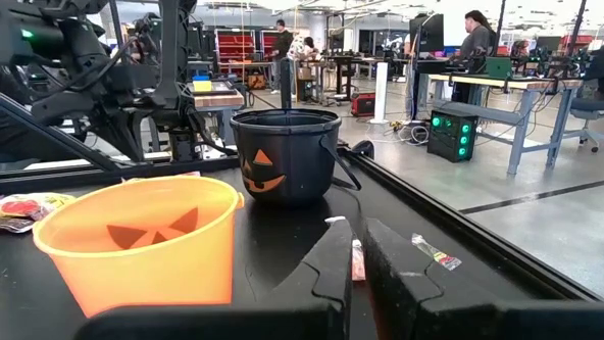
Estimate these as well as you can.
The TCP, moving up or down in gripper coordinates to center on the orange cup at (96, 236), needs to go 9.5cm down.
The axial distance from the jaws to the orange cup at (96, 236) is 16.7cm.
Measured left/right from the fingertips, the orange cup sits 21.8cm to the left.
